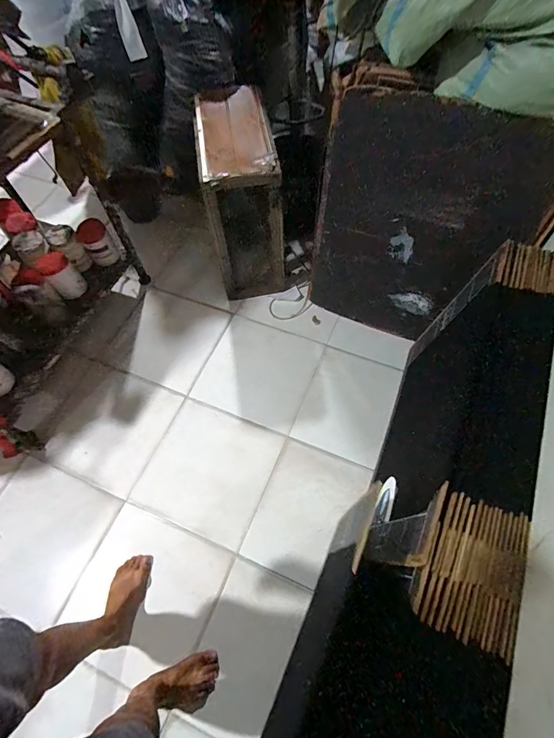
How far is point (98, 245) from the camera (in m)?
1.381
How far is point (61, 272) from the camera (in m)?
1.319
